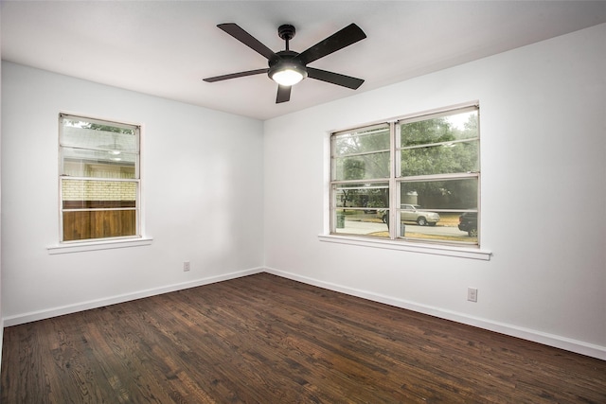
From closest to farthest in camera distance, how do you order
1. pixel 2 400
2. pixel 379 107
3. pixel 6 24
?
pixel 2 400 → pixel 6 24 → pixel 379 107

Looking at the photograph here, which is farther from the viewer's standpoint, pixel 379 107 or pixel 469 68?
pixel 379 107

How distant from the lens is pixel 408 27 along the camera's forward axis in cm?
243

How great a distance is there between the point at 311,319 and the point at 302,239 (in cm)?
159

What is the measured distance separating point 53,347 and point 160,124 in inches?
107

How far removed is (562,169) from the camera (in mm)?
2570

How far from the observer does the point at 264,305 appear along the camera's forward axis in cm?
365

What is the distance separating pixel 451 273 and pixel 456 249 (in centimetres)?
27

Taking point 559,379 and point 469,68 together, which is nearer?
point 559,379

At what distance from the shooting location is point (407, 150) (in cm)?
367

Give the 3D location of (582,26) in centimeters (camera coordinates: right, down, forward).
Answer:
(222, -139, 243)

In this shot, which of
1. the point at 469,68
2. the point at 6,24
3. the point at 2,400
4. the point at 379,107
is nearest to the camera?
the point at 2,400

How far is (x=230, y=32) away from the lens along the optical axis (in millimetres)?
1980

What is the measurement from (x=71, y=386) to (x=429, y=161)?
12.2ft

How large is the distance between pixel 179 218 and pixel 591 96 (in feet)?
14.9

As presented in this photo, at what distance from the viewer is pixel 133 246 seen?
382 cm

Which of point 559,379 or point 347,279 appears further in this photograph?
point 347,279

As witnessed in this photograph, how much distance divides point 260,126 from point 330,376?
161 inches

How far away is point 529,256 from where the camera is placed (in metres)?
2.73

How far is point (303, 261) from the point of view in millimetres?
4664

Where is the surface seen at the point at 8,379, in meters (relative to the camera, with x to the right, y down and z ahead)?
(-2.04, 1.24, 2.13)

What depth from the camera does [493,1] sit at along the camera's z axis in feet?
6.92

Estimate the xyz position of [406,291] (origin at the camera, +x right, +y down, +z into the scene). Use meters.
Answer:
(1.19, 1.03, 3.53)
